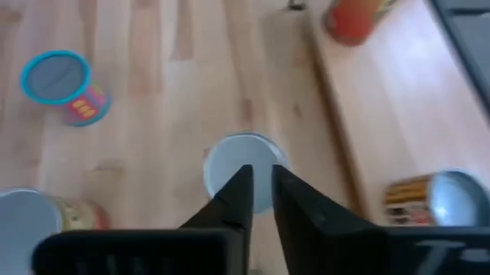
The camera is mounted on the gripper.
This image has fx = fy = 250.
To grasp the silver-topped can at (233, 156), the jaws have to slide left.
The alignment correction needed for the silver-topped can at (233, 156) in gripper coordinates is 0.018 m to the left and 0.033 m down.
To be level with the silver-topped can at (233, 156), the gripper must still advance 0.094 m.
